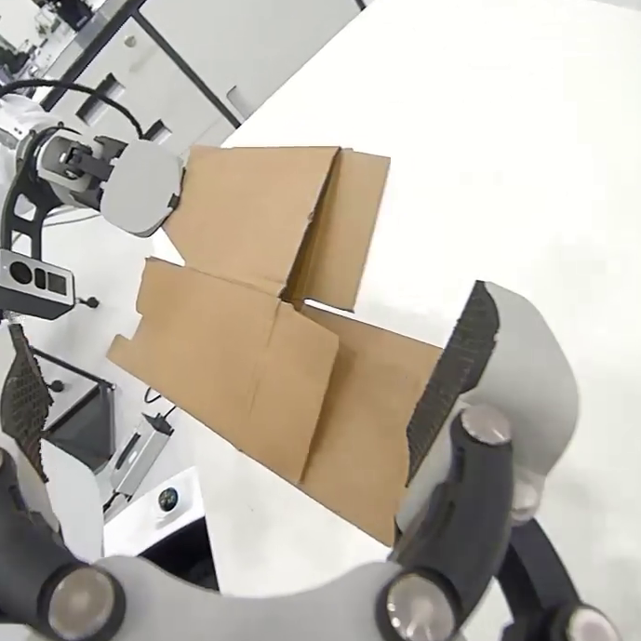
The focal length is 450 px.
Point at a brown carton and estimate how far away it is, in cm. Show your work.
Position in the image: (313, 392)
Edges: (247, 453), (370, 156)
Size in pixels = √((370 - 247)² + (453 - 156)²) = 321 px
Real size ≈ 15.1 cm
Depth = focal length × real size / size in pixels = 450 × 15.1 / 321 = 21.2 cm
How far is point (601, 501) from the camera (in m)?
0.234
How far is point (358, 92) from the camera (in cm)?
58.9
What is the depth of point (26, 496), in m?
0.078
